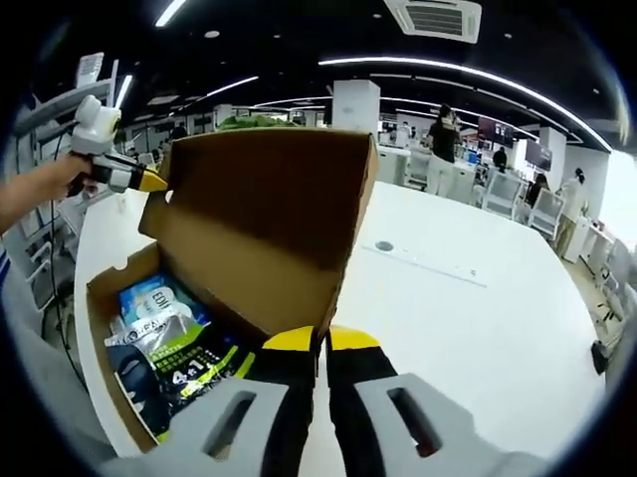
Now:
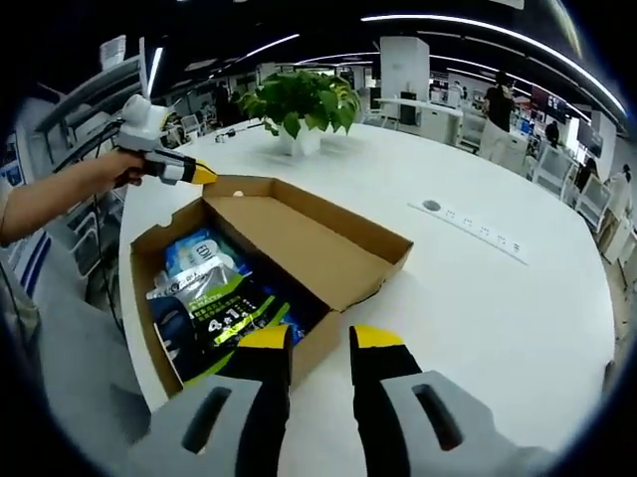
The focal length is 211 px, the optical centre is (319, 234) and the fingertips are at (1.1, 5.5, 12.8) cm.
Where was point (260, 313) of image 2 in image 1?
[225, 364]
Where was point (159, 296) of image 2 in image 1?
[118, 344]
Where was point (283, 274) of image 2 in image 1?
[242, 324]
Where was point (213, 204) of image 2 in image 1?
[167, 246]
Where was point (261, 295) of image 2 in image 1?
[223, 345]
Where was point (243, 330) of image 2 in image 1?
[209, 382]
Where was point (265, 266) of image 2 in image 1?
[222, 317]
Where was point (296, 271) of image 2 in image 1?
[254, 316]
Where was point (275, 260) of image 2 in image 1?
[232, 309]
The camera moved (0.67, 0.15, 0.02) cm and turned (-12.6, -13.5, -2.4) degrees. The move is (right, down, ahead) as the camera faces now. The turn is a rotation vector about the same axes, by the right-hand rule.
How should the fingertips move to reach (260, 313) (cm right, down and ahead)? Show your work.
In image 1: (225, 364)
Lens distortion: too large to triangulate
Estimated depth ≈ 17.7 cm
Right of the camera ≈ -5.4 cm
Down from the camera ≈ 7.2 cm
Offset = (right, down, depth) − fingertips = (-5.4, 7.2, 17.7) − (1.1, 5.5, 12.8) = (-6.5, 1.7, 4.9) cm
Between the fingers? no
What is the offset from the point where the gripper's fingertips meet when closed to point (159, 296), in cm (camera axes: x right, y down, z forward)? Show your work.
In image 1: (118, 344)
Lens distortion: too large to triangulate
Estimated depth ≈ 19.2 cm
Right of the camera ≈ -19.4 cm
Down from the camera ≈ 7.5 cm
Offset = (right, down, depth) − fingertips = (-19.4, 7.5, 19.2) − (1.1, 5.5, 12.8) = (-20.5, 2.0, 6.4) cm
Between the fingers? no
